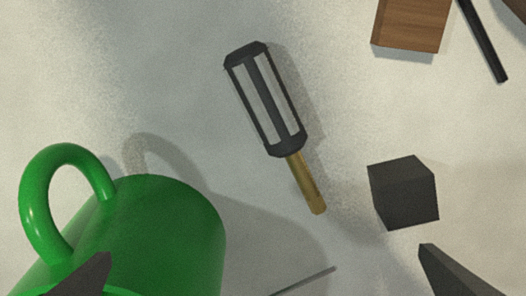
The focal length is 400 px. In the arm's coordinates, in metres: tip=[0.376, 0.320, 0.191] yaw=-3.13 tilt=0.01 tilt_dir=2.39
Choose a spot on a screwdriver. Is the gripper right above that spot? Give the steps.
Screwdriver: at (272, 113)
Going straight down, the gripper lands at: (261, 143)
Gap right in the picture: about 0.005 m
Gap up in the picture: about 0.023 m
Picture right, in the arm's axes = (cos(yaw), sin(yaw)) = (cos(-3.13), sin(-3.13)) = (-1.000, -0.012)
Picture up, in the arm's axes = (-sin(yaw), cos(yaw)) = (0.012, -1.000)
Move = gap right * picture right + gap up * picture up = 0.005 * (-1.000, -0.012) + 0.023 * (0.012, -1.000) = (-0.005, -0.023) m
New position = tip + move = (0.376, 0.320) + (-0.005, -0.023) = (0.371, 0.297) m
Length of the move = sqrt((-0.005)^2 + (-0.023)^2) = 0.024 m
Lined up (within 0.02 m)? 0.024 >= 0.02, so no
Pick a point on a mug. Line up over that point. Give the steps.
Mug: at (126, 222)
Going straight down, the gripper lands at: (261, 143)
Gap right in the picture: about -0.058 m
Gap up in the picture: about -0.016 m
Picture right, in the arm's axes = (cos(yaw), sin(yaw)) = (cos(-3.13), sin(-3.13)) = (-1.000, -0.012)
Picture up, in the arm's axes = (-sin(yaw), cos(yaw)) = (0.012, -1.000)
Move = gap right * picture right + gap up * picture up = -0.058 * (-1.000, -0.012) + (-0.016) * (0.012, -1.000) = (0.058, 0.017) m
New position = tip + move = (0.376, 0.320) + (0.058, 0.017) = (0.434, 0.337) m
Length of the move = sqrt(0.058^2 + 0.017^2) = 0.060 m
Lined up before the move (within 0.02 m)? 0.060 >= 0.02, so no
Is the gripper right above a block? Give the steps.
Block: at (403, 192)
Going straight down, the gripper lands at: (261, 143)
Gap right in the picture: about 0.070 m
Gap up in the picture: about -0.019 m
Picture right, in the arm's axes = (cos(yaw), sin(yaw)) = (cos(-3.13), sin(-3.13)) = (-1.000, -0.012)
Picture up, in the arm's axes = (-sin(yaw), cos(yaw)) = (0.012, -1.000)
Move = gap right * picture right + gap up * picture up = 0.070 * (-1.000, -0.012) + (-0.019) * (0.012, -1.000) = (-0.070, 0.018) m
New position = tip + move = (0.376, 0.320) + (-0.070, 0.018) = (0.306, 0.338) m
Length of the move = sqrt((-0.070)^2 + 0.018^2) = 0.072 m
Lined up (within 0.02 m)? 0.072 >= 0.02, so no
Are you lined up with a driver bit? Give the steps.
Driver bit: at (483, 40)
Going straight down, the gripper lands at: (261, 143)
Gap right in the picture: about 0.109 m
Gap up in the picture: about 0.051 m
Picture right, in the arm's axes = (cos(yaw), sin(yaw)) = (cos(-3.13), sin(-3.13)) = (-1.000, -0.012)
Picture up, in the arm's axes = (-sin(yaw), cos(yaw)) = (0.012, -1.000)
Move = gap right * picture right + gap up * picture up = 0.109 * (-1.000, -0.012) + 0.051 * (0.012, -1.000) = (-0.108, -0.052) m
New position = tip + move = (0.376, 0.320) + (-0.108, -0.052) = (0.268, 0.268) m
Length of the move = sqrt((-0.108)^2 + (-0.052)^2) = 0.120 m
Lined up (within 0.02 m)? 0.120 >= 0.02, so no
